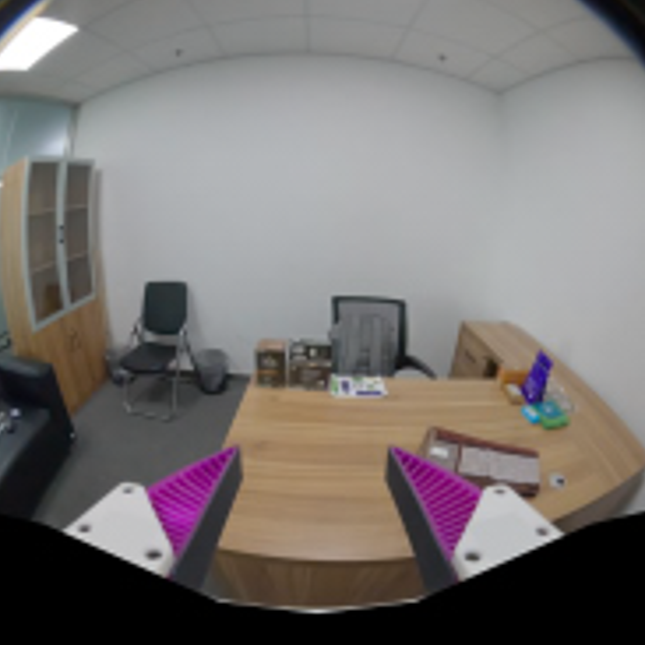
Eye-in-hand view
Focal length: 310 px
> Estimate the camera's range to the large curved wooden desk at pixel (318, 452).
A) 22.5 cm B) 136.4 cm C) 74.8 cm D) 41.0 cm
C)
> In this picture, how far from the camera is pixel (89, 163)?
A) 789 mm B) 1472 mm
B)
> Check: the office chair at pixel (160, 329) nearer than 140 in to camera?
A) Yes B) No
A)
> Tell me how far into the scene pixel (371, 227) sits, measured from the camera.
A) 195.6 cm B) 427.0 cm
A)
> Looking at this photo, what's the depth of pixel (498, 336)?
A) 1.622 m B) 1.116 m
A)
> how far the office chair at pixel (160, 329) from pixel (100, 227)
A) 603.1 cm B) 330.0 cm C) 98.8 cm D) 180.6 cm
C)
